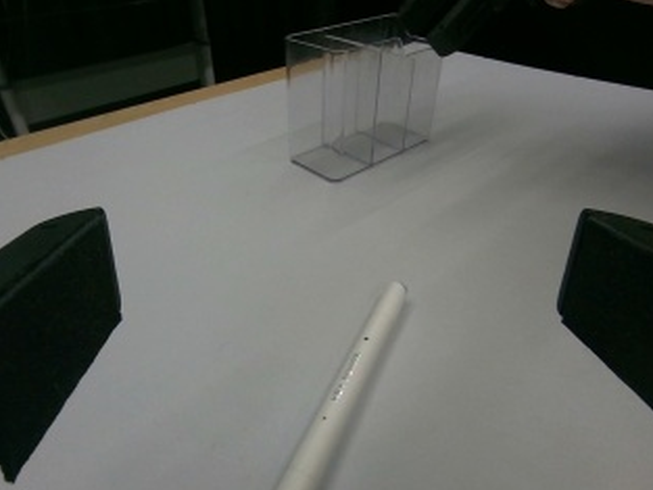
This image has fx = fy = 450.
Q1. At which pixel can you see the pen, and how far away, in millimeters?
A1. 347,386, 195 millimetres

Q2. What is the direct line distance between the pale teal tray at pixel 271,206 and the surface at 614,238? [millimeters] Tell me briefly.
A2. I don't see any pale teal tray in this image.

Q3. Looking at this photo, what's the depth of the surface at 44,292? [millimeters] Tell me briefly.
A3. Maybe 65 millimetres.

